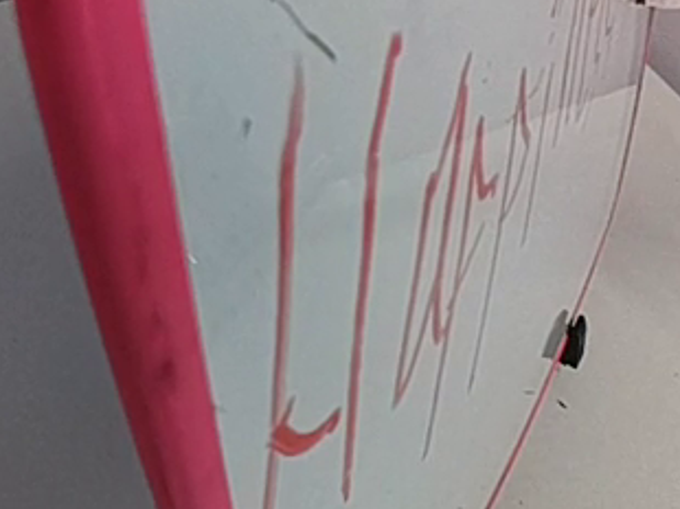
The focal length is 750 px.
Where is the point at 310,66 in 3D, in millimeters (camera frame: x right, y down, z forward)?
(-2, -14, 53)

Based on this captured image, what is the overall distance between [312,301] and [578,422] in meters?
0.373

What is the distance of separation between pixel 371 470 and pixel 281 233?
6.3cm

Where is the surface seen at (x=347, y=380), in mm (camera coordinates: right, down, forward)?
(1, 14, 83)

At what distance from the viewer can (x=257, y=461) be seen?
6.7 cm

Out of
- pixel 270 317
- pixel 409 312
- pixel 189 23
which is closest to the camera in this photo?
pixel 189 23

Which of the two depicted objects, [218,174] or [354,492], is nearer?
[218,174]

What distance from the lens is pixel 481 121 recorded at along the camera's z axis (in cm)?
10.3

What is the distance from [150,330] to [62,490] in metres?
0.263

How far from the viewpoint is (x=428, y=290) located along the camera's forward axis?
0.103 m

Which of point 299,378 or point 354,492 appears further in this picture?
point 354,492

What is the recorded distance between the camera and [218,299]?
51 millimetres

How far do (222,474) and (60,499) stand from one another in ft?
0.800

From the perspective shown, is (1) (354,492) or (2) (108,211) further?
(1) (354,492)

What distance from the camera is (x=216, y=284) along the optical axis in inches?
1.98

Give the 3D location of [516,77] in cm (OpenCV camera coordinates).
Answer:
(2.8, -2.8, 11.5)

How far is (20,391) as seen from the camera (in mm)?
289

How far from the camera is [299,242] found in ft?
0.198

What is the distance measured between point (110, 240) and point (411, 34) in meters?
0.040

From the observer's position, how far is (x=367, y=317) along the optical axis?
0.083 meters

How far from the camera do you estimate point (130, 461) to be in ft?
0.958

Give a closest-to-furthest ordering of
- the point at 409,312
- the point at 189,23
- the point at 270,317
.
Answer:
the point at 189,23, the point at 270,317, the point at 409,312

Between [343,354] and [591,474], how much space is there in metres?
0.351
